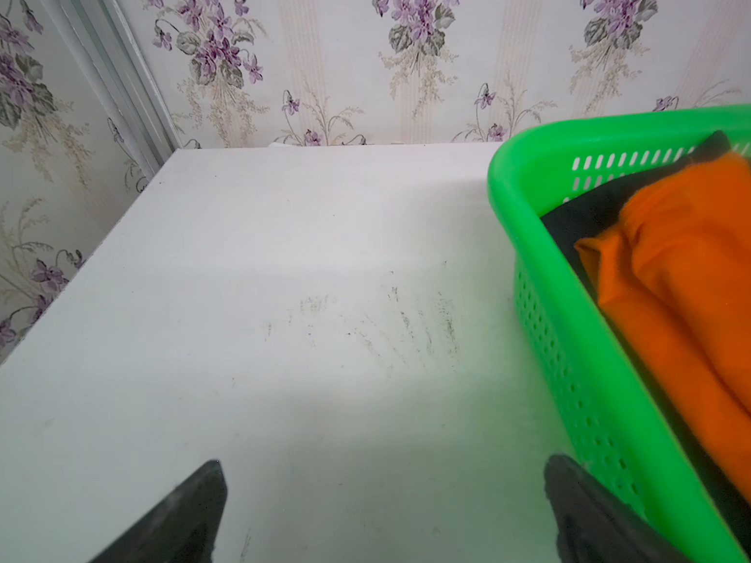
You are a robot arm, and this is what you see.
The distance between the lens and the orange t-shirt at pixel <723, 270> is 5.6 in.
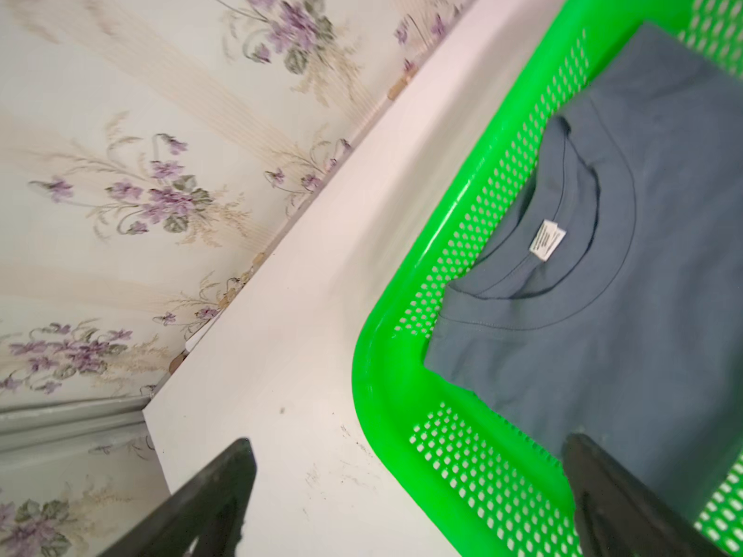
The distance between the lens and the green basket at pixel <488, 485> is 8.5 in.
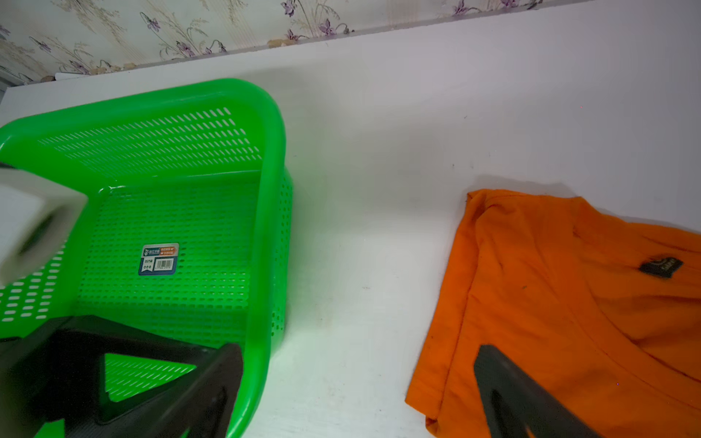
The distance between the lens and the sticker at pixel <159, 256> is 11.2 in.
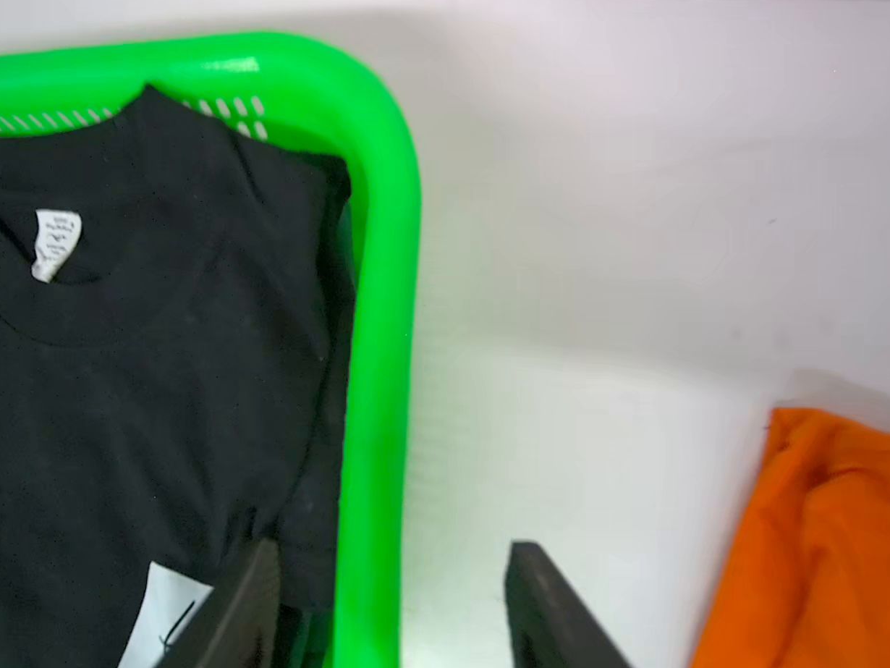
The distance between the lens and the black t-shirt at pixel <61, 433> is 8.0 in.
